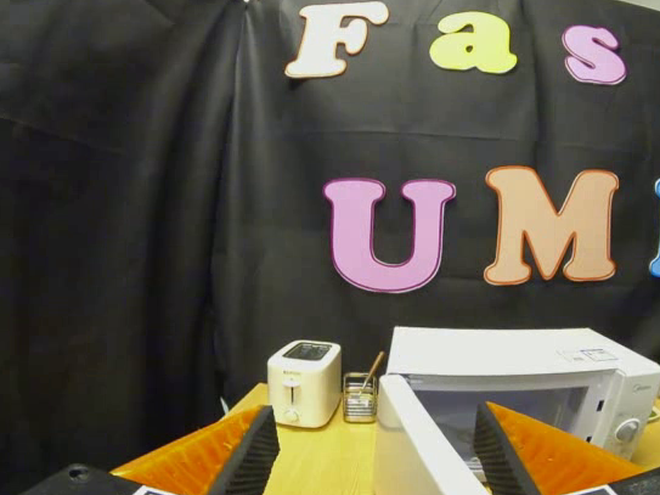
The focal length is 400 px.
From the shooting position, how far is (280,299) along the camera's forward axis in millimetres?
918

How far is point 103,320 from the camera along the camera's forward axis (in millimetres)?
589

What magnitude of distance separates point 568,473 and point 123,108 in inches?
31.66

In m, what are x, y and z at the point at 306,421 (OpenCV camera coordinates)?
(-0.052, 0.369, 0.665)

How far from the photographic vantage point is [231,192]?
91.5cm

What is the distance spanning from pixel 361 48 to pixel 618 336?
1.059 meters

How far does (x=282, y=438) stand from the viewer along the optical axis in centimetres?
64.1

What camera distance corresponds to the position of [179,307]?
807 millimetres

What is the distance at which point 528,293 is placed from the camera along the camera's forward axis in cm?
78.6

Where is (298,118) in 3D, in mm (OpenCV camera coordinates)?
(-86, -363, 923)

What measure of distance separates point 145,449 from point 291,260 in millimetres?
589

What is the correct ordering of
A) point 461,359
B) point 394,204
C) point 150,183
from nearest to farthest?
point 461,359 < point 150,183 < point 394,204

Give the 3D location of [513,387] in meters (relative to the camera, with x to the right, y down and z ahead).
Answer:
(0.224, 0.203, 0.420)

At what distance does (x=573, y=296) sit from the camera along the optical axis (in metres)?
0.759

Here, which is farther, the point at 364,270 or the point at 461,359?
the point at 364,270

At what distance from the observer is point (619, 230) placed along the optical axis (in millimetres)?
729

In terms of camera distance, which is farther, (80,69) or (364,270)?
(364,270)

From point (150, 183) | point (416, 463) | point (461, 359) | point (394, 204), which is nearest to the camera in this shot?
point (416, 463)

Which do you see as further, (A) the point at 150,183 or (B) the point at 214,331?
(B) the point at 214,331

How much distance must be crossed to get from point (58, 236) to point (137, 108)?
12.91 inches

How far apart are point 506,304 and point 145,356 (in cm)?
77.5

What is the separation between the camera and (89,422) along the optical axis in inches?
19.91

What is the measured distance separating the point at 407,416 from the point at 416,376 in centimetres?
10.7
